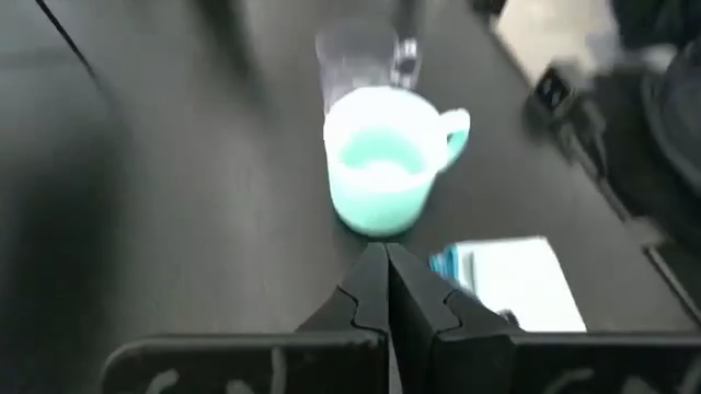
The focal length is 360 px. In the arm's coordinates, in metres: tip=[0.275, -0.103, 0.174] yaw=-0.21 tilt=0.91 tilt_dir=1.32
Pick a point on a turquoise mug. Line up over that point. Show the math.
Turquoise mug: at (392, 141)
Going straight down, the gripper lands at: (354, 356)
Offset right in the picture ≈ 0.023 m
Offset up in the picture ≈ 0.131 m
Picture right, in the arm's axes = (cos(yaw), sin(yaw)) = (cos(-0.21), sin(-0.21)) = (0.978, -0.208)
Picture up, in the arm's axes = (-sin(yaw), cos(yaw)) = (0.208, 0.978)
Move = offset right · picture right + offset up · picture up = 0.023 · (0.978, -0.208) + 0.131 · (0.208, 0.978) = (0.050, 0.123) m
New position = tip + move = (0.275, -0.103) + (0.050, 0.123) = (0.325, 0.020) m
Length of the move = √(0.050² + 0.123²) = 0.133 m
Lined up before the move (within 0.02 m)? 0.133 ≥ 0.02, so no
